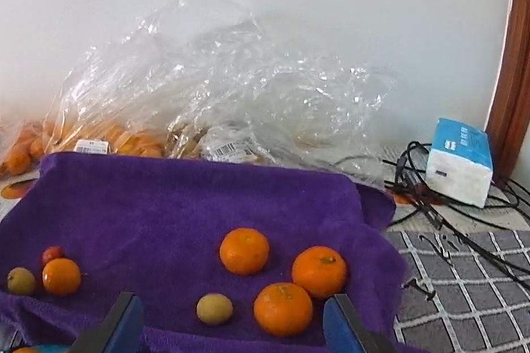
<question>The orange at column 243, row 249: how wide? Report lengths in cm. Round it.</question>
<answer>4</answer>
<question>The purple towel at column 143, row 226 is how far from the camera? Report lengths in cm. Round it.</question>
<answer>33</answer>
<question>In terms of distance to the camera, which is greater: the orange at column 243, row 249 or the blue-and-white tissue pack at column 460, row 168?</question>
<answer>blue-and-white tissue pack</answer>
